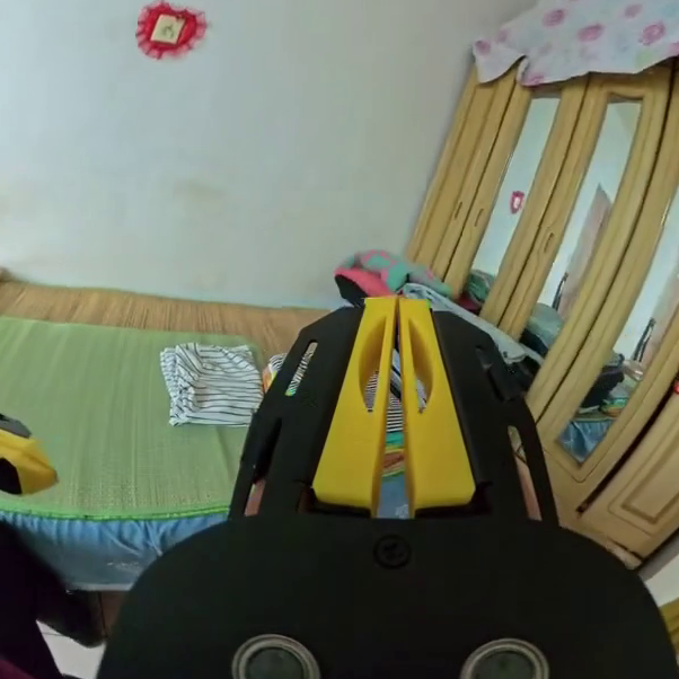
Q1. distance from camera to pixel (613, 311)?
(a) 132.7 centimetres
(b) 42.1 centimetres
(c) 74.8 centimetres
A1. (a) 132.7 centimetres

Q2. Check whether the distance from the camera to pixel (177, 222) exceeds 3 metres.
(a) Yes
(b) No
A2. (b) No

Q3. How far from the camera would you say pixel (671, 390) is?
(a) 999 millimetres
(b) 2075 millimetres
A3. (a) 999 millimetres

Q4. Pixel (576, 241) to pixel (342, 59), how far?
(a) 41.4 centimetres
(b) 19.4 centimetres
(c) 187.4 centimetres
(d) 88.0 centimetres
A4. (c) 187.4 centimetres

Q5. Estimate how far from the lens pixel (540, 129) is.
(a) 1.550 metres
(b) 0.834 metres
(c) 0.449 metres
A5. (a) 1.550 metres

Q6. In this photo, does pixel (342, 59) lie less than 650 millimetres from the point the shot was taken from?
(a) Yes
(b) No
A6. (b) No

